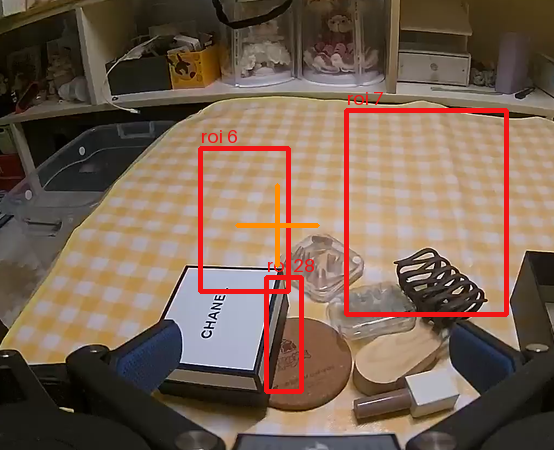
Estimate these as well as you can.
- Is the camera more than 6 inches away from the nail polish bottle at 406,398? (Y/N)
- Y.
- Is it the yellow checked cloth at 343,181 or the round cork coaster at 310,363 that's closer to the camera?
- The round cork coaster.
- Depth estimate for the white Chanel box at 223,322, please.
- Around 12.2 inches.
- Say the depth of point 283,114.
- Around 28.7 inches.
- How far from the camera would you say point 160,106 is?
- Around 35.1 inches.
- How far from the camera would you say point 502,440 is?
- Around 2.1 inches.
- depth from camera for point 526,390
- Around 2.7 inches.
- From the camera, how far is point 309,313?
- Around 15.2 inches.
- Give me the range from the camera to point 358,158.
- Around 23.7 inches.
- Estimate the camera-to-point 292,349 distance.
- Around 13.5 inches.
